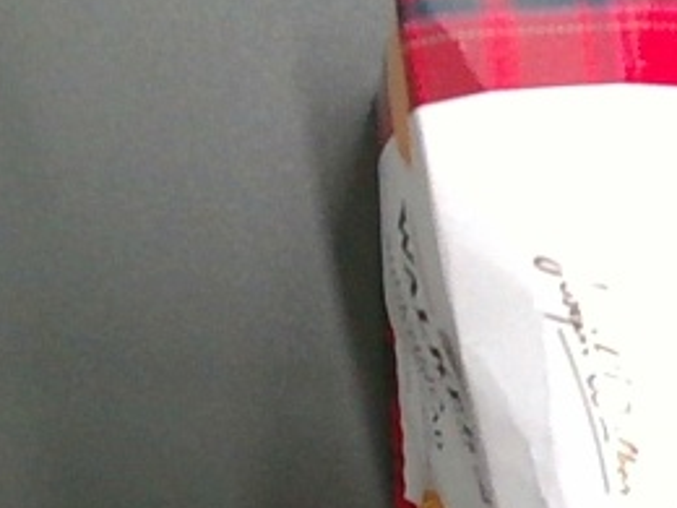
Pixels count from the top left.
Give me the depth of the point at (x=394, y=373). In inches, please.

9 in.

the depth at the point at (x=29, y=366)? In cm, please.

Around 24 cm.

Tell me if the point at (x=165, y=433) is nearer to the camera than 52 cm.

Yep

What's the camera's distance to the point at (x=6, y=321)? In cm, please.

Approximately 24 cm.

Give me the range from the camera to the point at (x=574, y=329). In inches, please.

Close to 5 in.

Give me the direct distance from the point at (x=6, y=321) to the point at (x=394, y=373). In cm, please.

Looks like 9 cm.

